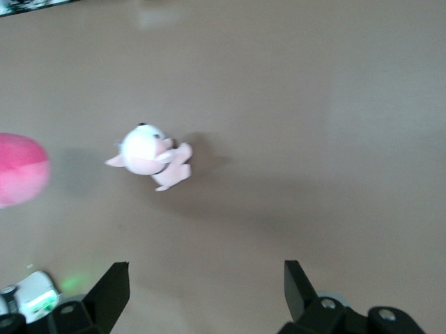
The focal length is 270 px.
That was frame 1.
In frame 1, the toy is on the left.
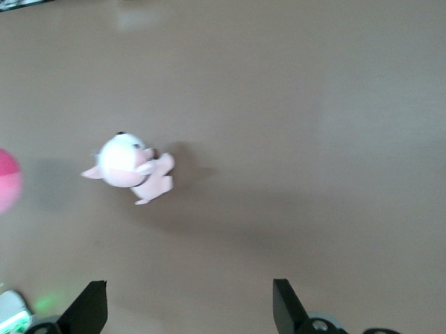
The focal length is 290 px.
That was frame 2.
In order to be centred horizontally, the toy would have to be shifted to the right.
